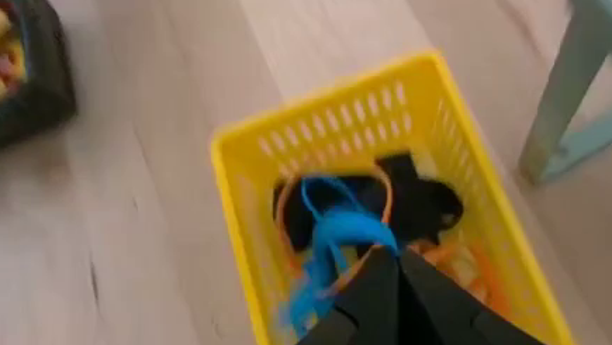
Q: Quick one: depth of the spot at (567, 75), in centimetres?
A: 15.1cm
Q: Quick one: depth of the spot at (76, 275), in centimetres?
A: 28.3cm
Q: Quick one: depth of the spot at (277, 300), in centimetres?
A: 20.6cm
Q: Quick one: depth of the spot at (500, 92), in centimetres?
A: 24.5cm
